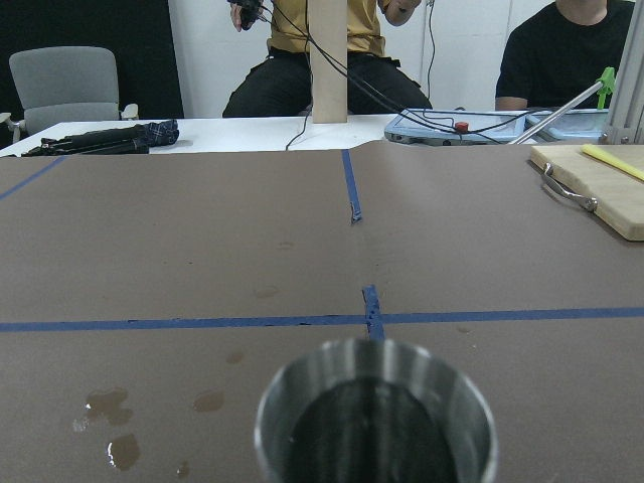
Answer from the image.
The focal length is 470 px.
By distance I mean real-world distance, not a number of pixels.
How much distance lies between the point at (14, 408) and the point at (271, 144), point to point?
About 88.8 centimetres
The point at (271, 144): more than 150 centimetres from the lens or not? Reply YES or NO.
NO
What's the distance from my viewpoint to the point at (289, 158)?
About 64.2 centimetres
